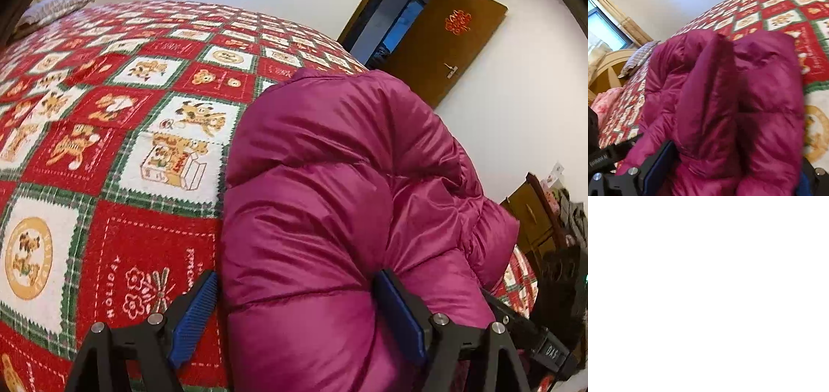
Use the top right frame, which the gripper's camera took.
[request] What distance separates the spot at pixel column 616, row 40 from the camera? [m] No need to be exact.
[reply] approximately 1.76m
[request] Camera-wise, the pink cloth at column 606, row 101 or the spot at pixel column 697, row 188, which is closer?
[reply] the spot at pixel column 697, row 188
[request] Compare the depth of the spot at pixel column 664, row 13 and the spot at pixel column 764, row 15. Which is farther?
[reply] the spot at pixel column 664, row 13
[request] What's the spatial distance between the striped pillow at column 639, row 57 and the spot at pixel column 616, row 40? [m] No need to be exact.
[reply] approximately 0.84m
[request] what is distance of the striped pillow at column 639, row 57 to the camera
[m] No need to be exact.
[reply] approximately 1.49m
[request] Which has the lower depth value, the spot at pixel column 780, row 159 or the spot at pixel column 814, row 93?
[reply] the spot at pixel column 780, row 159
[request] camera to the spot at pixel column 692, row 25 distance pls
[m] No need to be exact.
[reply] approximately 0.97m
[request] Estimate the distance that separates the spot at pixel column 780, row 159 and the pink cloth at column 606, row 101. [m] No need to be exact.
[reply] approximately 1.29m
